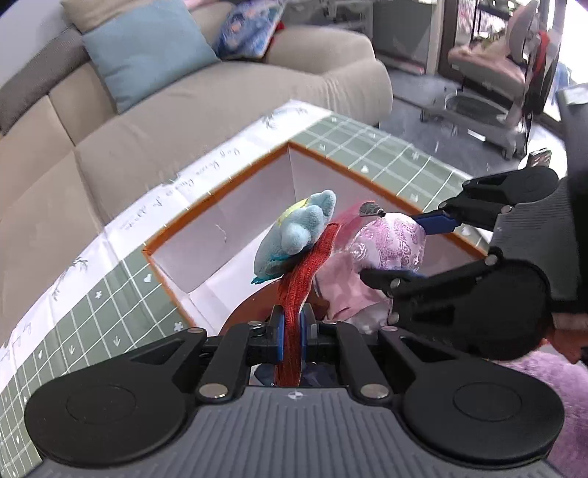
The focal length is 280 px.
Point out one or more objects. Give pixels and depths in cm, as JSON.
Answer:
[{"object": "plush toy", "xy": [294, 235], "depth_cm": 13.1}]

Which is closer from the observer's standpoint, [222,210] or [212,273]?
[222,210]

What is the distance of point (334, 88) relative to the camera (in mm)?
711

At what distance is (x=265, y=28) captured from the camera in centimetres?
75.7

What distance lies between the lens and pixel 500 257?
10.4 centimetres

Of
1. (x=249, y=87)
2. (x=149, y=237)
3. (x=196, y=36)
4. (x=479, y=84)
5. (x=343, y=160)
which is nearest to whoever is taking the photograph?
(x=149, y=237)

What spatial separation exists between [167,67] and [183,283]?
0.860 meters

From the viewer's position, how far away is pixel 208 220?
0.940 feet

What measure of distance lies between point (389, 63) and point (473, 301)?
215.2cm

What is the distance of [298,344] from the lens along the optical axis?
117 mm

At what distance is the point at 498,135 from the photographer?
0.947 m

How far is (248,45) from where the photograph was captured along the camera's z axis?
78.1 centimetres

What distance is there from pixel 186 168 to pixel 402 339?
0.523m

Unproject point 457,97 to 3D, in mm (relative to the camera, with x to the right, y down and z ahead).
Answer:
(907, -822, 1171)

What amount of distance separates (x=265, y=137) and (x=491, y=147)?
3.879 feet

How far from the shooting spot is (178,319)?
0.318m

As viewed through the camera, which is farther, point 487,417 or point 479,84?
point 479,84

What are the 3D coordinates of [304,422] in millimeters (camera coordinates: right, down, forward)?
(2, 36, 48)
